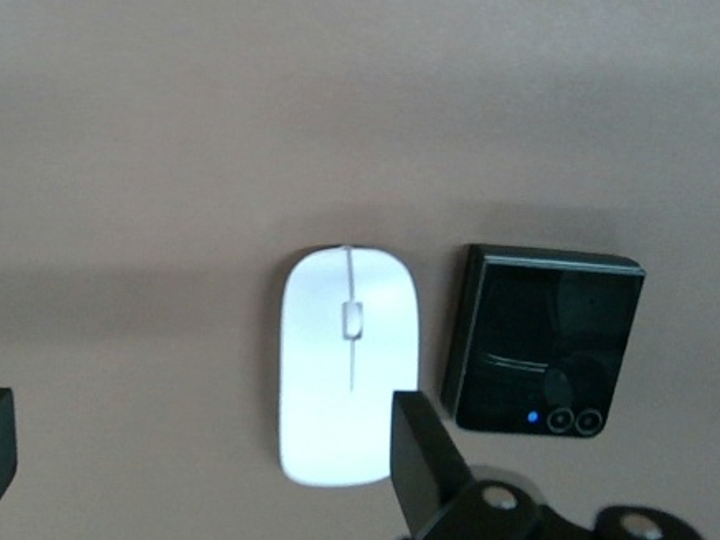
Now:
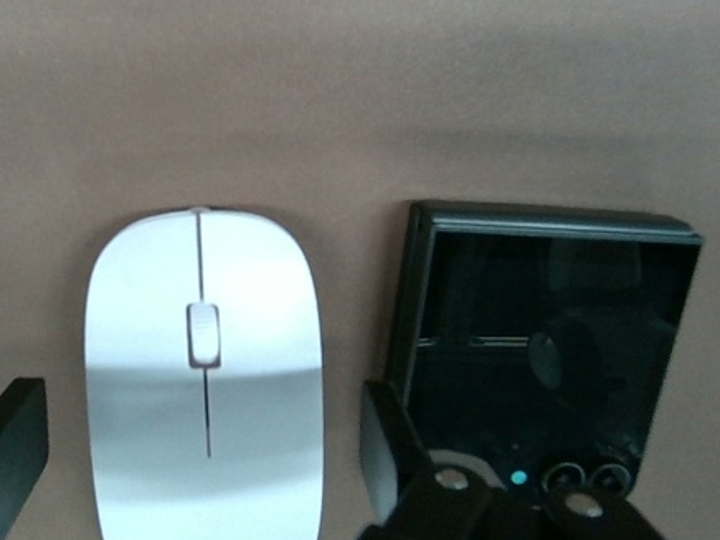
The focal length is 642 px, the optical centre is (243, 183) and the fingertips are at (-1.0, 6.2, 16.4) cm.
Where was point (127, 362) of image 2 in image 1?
[307, 334]
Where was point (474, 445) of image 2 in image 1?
[504, 406]
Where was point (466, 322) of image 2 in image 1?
[501, 332]
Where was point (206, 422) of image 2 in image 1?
[351, 370]
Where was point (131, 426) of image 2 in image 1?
[307, 370]
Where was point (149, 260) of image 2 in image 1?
[320, 275]
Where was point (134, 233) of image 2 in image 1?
[311, 260]
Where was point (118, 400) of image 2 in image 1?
[300, 356]
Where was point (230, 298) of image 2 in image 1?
[368, 299]
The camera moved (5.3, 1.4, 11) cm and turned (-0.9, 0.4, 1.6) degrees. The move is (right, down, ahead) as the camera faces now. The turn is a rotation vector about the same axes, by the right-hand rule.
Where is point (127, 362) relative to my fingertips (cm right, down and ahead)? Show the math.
Same point in image 1: (307, 334)
Lens distortion: small
Corrected for the turn = (307, 334) rotated by (0.9, -0.4, -1.6) degrees = (306, 322)
Shift in x = 306 - 127 = 179 px
Pixels from centre = 306 - 243 = 63 px
Depth = (focal length · move right - pixels from centre · move ahead) / shift = (642 · 5.3 - 63 · 11) / 179 = (3402.6 - 693) / 179 = 2709.6 / 179 = 15.1 cm
Right of the camera = (x - centre x) · depth / focal length = (127 - 243) · 15.1 / 642 = -2.7 cm
Down from the camera = (y - centre y) · depth / focal length = (362 - 183) · 15.1 / 642 = 4.2 cm
Offset = (right, down, depth) - fingertips = (-2.7, 4.2, 15.1) - (-1.0, 6.2, 16.4) = (-1.7, -2.0, -1.3) cm
Between the fingers? no
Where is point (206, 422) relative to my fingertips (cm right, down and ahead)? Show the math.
Same point in image 1: (351, 370)
Lens distortion: small
Corrected for the turn = (351, 370) rotated by (0.9, -0.4, -1.6) degrees = (351, 356)
Shift in x = 351 - 206 = 145 px
Pixels from centre = 351 - 243 = 108 px
Depth = (focal length · move right - pixels from centre · move ahead) / shift = (642 · 5.3 - 108 · 11) / 145 = (3402.6 - 1188) / 145 = 2214.6 / 145 = 15.3 cm
Right of the camera = (x - centre x) · depth / focal length = (206 - 243) · 15.3 / 642 = -0.9 cm
Down from the camera = (y - centre y) · depth / focal length = (422 - 183) · 15.3 / 642 = 5.7 cm
Offset = (right, down, depth) - fingertips = (-0.9, 5.7, 15.3) - (-1.0, 6.2, 16.4) = (0.1, -0.5, -1.1) cm
Between the fingers? yes
